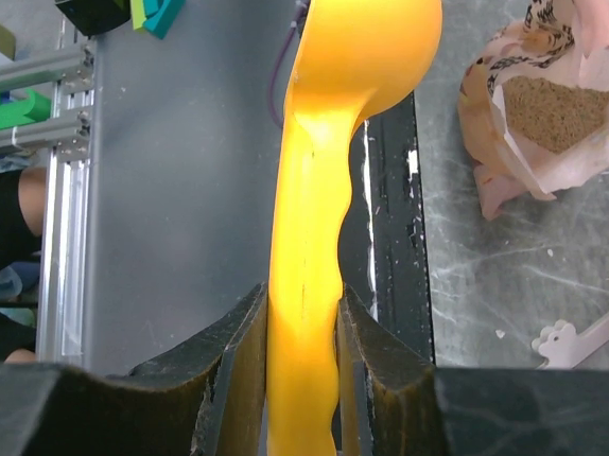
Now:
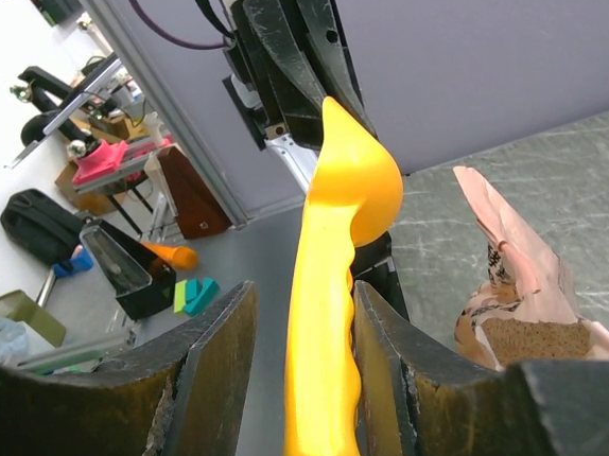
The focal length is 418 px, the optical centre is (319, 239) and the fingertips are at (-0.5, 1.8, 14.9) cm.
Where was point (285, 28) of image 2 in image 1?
out of view
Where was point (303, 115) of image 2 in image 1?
out of view
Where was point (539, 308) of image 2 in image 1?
[583, 69]
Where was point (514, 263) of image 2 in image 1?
[585, 4]
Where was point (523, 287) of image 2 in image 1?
[592, 41]
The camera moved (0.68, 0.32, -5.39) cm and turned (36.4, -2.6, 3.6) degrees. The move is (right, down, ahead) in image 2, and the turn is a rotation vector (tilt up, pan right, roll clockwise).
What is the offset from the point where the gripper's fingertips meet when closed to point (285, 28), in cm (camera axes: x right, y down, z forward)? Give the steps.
Match in image 1: out of view, so can't triangulate
Depth by eye ≈ 26.0 cm
Right of the camera ≈ -2.1 cm
Down from the camera ≈ -13.3 cm
Offset = (right, down, depth) − fingertips = (-2.1, -13.3, 26.0) − (-0.5, 1.8, 14.9) = (-1.6, -15.1, 11.1) cm
Between the fingers? no
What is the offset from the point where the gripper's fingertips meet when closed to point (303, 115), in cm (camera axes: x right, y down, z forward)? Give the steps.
Match in image 1: out of view, so can't triangulate
Depth by eye ≈ 28.5 cm
Right of the camera = (x − centre x) × depth ÷ focal length = (303 − 319) × 28.5 ÷ 418 = -1.1 cm
Down from the camera = (y − centre y) × depth ÷ focal length = (115 − 239) × 28.5 ÷ 418 = -8.5 cm
Offset = (right, down, depth) − fingertips = (-1.1, -8.5, 28.5) − (-0.5, 1.8, 14.9) = (-0.6, -10.3, 13.6) cm
Between the fingers? no
